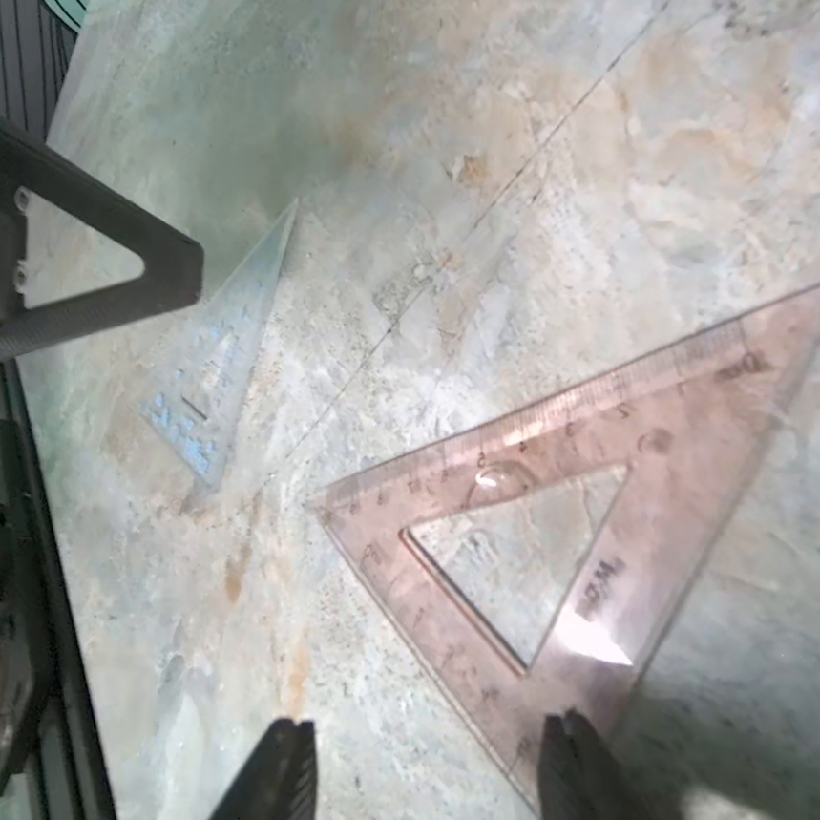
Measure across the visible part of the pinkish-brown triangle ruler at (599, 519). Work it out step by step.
Actual size ≈ 8.0 cm
Edge pixels: (414, 656), (804, 369)
Size in the image = √((804 - 414)² + (656 - 369)²) = 484 px
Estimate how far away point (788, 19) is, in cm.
9.1
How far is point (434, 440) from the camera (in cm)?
12.9
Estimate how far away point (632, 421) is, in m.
0.10
